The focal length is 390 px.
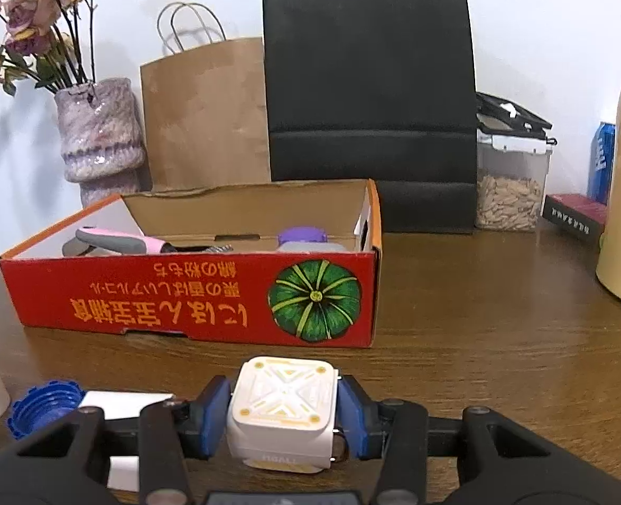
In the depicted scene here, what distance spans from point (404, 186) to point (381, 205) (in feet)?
0.120

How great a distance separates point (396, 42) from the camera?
40.8cm

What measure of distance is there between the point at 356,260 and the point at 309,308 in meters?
0.044

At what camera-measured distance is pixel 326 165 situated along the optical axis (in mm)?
469

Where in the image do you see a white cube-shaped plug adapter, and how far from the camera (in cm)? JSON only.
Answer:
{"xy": [279, 388], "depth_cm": 12.5}

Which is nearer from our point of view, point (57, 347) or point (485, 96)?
point (57, 347)

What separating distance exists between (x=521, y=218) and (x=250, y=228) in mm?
353

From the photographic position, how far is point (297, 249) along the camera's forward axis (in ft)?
1.063

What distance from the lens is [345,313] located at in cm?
24.5

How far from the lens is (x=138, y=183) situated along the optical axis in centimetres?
57.8

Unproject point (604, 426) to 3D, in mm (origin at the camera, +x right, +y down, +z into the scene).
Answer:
(174, 94, 164)

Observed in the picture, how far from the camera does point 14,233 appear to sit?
0.709 metres

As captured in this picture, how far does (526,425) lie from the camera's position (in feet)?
0.582

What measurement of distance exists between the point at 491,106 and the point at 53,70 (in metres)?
0.604

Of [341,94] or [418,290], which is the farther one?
[341,94]

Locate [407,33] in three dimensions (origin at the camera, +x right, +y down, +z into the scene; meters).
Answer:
(0.117, -0.259, 0.402)

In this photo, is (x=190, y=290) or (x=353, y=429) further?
(x=190, y=290)

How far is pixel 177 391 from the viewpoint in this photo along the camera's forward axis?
22.0 centimetres
